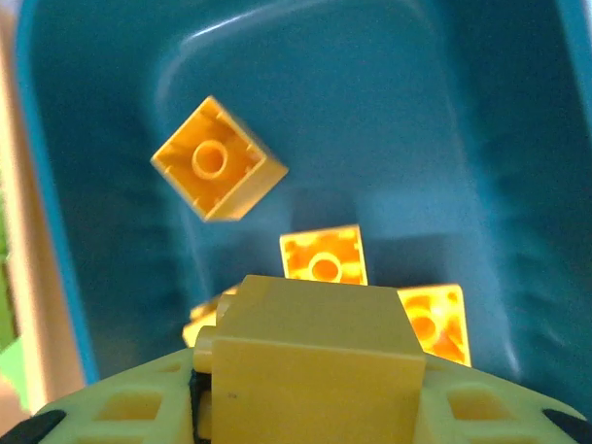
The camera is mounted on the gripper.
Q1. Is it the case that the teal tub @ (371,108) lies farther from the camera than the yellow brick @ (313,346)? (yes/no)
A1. Yes

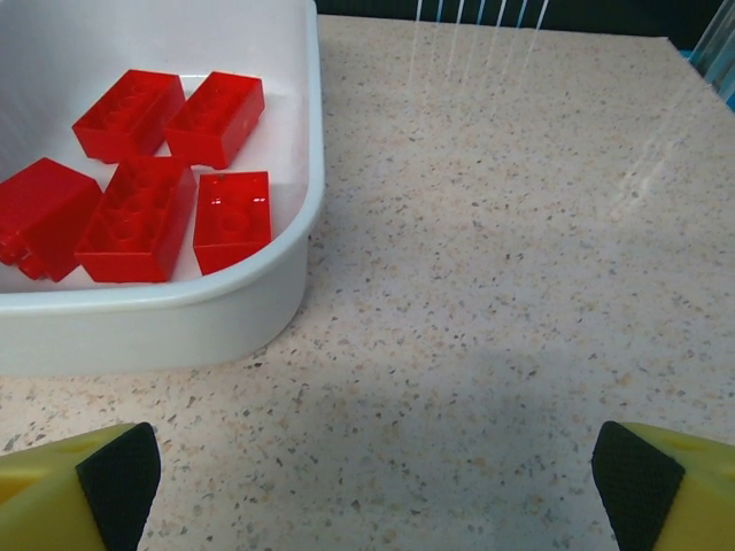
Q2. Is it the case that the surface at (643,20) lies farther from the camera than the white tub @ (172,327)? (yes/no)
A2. Yes

